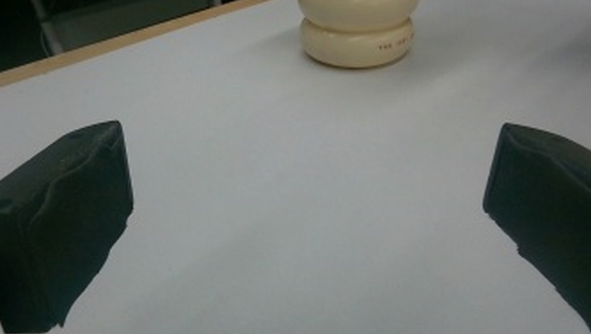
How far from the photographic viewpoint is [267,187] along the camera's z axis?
22.5cm

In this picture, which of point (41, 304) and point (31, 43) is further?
point (31, 43)

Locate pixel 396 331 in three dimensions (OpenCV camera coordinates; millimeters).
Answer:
(40, 65, 157)

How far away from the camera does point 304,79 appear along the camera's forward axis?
33.2cm

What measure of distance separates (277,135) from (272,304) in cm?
12.7

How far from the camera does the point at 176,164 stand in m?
0.246

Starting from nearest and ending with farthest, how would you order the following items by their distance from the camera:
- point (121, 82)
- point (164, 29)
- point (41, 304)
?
point (41, 304) → point (121, 82) → point (164, 29)

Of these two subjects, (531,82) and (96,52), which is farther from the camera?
(96,52)

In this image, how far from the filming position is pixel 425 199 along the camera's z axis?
21.3 cm

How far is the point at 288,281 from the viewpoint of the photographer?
0.176 meters

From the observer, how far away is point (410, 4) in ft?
1.017

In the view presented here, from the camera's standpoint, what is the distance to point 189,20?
1.659 feet

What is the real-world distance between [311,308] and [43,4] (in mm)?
1712

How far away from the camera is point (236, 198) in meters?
0.220

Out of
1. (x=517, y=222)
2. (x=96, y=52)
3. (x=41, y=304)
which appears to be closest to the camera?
(x=41, y=304)

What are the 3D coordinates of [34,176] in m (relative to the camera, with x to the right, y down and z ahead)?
(-0.046, 0.002, 0.066)

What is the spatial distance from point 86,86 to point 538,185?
0.366 meters

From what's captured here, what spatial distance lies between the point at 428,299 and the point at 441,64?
0.777ft

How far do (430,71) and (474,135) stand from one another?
0.095 metres

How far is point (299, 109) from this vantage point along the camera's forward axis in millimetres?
292

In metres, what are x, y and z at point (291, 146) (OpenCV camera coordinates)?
(-0.003, -0.014, 0.256)

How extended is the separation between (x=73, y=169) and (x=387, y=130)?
22.3 centimetres

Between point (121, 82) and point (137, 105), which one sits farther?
point (121, 82)
